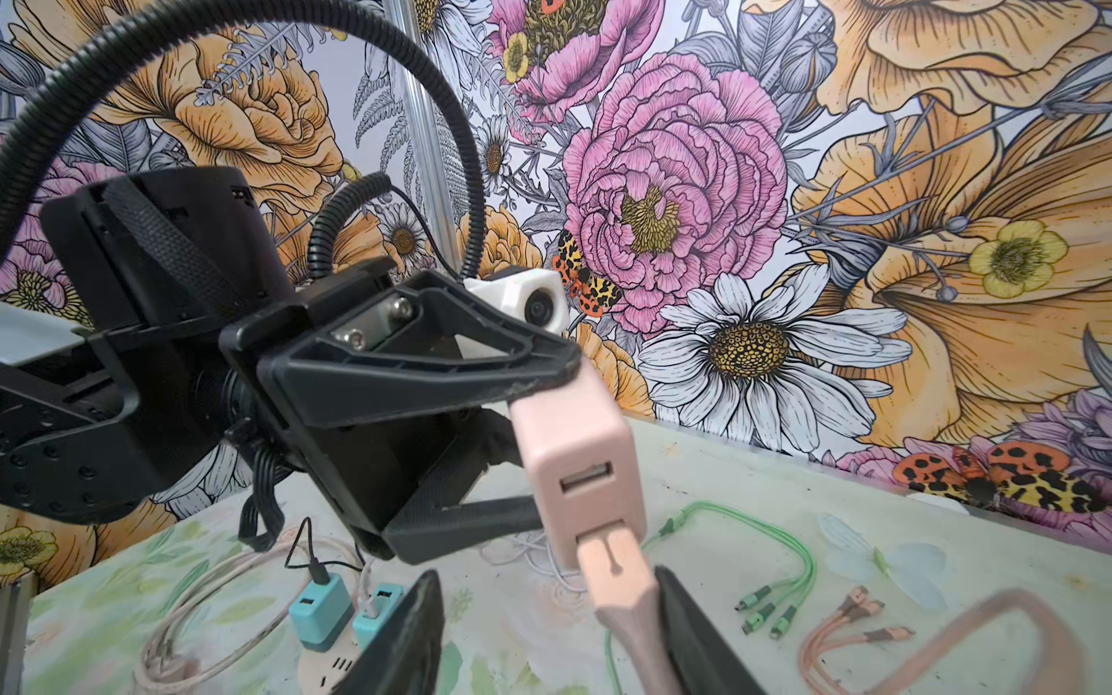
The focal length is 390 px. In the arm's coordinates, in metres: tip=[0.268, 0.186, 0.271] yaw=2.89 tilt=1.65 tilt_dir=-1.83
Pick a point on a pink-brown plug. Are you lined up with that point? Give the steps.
Pink-brown plug: at (572, 458)
Spot straight below the gripper: (548, 585)
Gap right in the image ≈ 0.009 m
Gap up in the image ≈ 0.004 m
Image right, in the arm's axes = (cos(yaw), sin(yaw)) = (cos(2.89), sin(2.89)) = (-0.969, 0.249)
Image up, in the arm's axes = (-sin(yaw), cos(yaw)) = (-0.249, -0.969)
Move = gap right × image right + gap up × image up = 0.009 × (-0.969, 0.249) + 0.004 × (-0.249, -0.969) = (-0.010, -0.002) m
Goal = tip + move = (0.268, 0.186) + (-0.010, -0.002) = (0.258, 0.184) m
Length of the move = √((-0.010)² + (-0.002)²) = 0.010 m
Lined up (within 0.02 m)? 0.010 < 0.02, so yes
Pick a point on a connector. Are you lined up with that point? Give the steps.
Connector: at (614, 572)
Spot straight below the gripper: (548, 585)
Gap right in the image ≈ 0.017 m
Gap up in the image ≈ -0.004 m
Image right, in the arm's axes = (cos(yaw), sin(yaw)) = (cos(2.89), sin(2.89)) = (-0.969, 0.249)
Image up, in the arm's axes = (-sin(yaw), cos(yaw)) = (-0.249, -0.969)
Move = gap right × image right + gap up × image up = 0.017 × (-0.969, 0.249) + (-0.004) × (-0.249, -0.969) = (-0.015, 0.008) m
Goal = tip + move = (0.268, 0.186) + (-0.015, 0.008) = (0.253, 0.194) m
Length of the move = √((-0.015)² + 0.008²) = 0.017 m
Lined up (within 0.02 m)? 0.017 < 0.02, so yes
